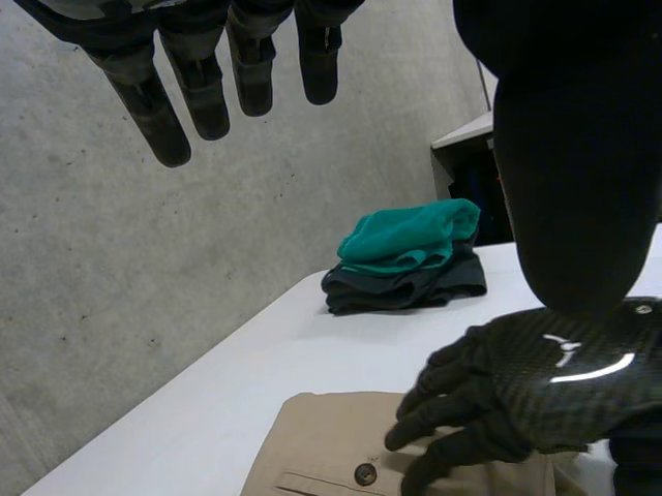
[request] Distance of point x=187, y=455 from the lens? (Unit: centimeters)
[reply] 46.7 cm
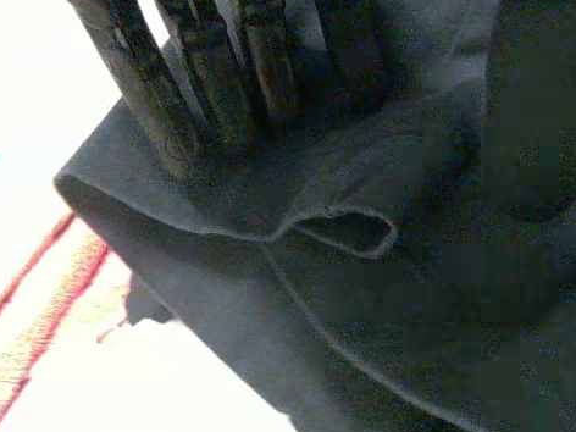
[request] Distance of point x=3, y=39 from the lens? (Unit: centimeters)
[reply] 56.4 cm
